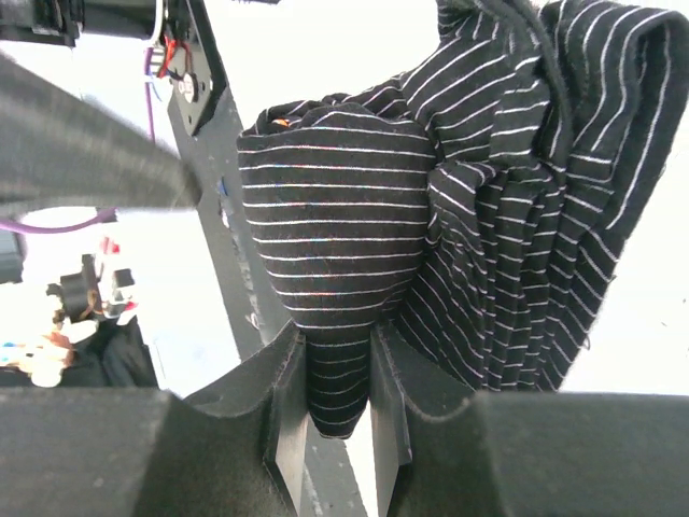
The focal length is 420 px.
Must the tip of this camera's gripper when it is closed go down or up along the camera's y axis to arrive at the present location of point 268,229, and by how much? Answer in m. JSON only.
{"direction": "up", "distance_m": 0.028}

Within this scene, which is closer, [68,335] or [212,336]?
[212,336]

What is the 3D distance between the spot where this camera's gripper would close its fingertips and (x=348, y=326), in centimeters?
3.3

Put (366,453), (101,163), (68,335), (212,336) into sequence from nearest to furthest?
(101,163), (366,453), (212,336), (68,335)

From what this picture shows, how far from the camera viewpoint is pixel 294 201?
106 millimetres

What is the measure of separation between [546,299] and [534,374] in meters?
0.024

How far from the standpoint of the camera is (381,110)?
124mm

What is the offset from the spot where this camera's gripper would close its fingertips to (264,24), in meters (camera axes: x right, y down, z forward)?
(-0.040, -0.141, 0.065)

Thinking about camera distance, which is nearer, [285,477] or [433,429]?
[433,429]

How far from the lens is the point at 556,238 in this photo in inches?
4.16

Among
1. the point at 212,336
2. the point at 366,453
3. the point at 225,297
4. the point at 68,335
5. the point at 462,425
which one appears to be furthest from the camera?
the point at 68,335

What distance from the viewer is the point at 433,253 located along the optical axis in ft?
0.392

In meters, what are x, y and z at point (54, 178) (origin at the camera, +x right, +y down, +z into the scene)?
(-0.051, -0.015, 0.073)

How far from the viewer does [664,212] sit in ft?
0.312

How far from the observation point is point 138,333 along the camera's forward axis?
0.960m

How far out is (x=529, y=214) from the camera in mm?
101

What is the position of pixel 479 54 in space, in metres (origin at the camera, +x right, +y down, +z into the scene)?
(0.033, -0.051, 0.102)

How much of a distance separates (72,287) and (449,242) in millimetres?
974

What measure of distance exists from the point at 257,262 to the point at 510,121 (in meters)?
0.206

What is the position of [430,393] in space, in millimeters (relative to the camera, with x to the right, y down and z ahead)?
(15, 23, 75)

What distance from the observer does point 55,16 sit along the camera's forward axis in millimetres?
257

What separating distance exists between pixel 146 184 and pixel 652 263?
0.366 ft

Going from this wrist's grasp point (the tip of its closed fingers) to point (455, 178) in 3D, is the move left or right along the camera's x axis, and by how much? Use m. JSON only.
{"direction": "right", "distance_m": 0.028}

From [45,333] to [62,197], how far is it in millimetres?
983

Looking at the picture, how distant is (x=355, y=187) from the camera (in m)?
0.107

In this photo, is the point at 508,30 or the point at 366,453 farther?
the point at 366,453

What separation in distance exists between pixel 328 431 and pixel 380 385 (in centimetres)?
4.5
